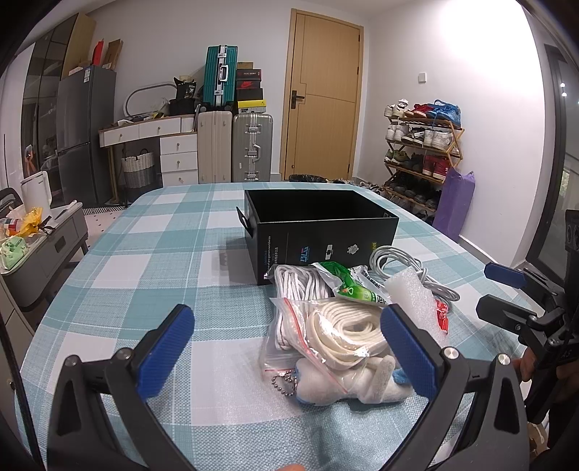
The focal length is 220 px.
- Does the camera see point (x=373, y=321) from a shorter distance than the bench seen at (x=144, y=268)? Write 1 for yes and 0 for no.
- 1
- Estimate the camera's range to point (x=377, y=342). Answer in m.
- That's 0.138 m.
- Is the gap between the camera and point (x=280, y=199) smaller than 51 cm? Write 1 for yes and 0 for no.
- 1
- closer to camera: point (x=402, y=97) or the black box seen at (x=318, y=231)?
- the black box seen at (x=318, y=231)
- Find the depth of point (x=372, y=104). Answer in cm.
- I'd say 211.1 cm.
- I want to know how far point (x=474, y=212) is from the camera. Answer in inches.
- Maybe 45.4 in.
